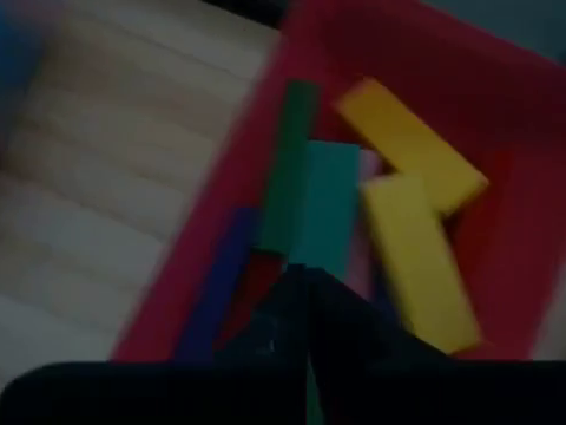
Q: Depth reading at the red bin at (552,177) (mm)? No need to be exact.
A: 157
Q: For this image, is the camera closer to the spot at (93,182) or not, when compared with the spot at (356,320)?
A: Nope
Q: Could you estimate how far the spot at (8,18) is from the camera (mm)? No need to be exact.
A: 180
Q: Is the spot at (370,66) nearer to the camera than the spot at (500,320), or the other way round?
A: spot at (500,320)
